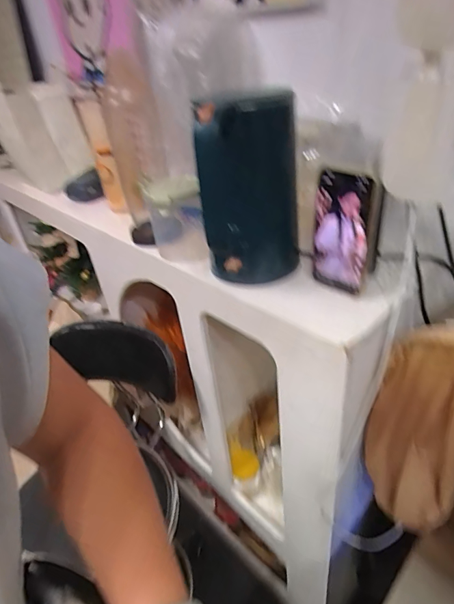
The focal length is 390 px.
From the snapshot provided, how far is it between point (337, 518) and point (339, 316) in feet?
1.247

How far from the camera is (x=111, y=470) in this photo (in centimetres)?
30.7

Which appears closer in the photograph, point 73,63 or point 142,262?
point 142,262

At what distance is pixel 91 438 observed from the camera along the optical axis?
312 mm

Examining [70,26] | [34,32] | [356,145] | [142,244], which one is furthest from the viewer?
[34,32]

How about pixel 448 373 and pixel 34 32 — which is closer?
pixel 448 373

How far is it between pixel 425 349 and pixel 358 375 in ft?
0.273

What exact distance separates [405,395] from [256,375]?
416 millimetres

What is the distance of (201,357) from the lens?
72.0cm

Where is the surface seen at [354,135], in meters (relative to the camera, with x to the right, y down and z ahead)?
(0.196, -0.256, 0.584)

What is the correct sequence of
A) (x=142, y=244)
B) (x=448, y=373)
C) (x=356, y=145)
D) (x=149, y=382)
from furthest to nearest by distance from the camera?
1. (x=149, y=382)
2. (x=142, y=244)
3. (x=356, y=145)
4. (x=448, y=373)

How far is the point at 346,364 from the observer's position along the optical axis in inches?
17.47

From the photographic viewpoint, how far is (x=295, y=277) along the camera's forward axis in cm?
55.9

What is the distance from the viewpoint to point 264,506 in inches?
37.04

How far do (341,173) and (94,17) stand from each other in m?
0.838

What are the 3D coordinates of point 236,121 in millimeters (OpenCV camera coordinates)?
(11, -208, 441)

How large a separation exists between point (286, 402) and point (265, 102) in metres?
0.401

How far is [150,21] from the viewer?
25.01 inches

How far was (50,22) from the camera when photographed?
1058mm

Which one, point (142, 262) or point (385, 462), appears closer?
point (385, 462)

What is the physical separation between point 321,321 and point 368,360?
0.245 ft

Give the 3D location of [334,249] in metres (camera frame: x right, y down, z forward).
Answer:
(0.139, -0.068, 0.496)

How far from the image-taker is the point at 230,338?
0.848m
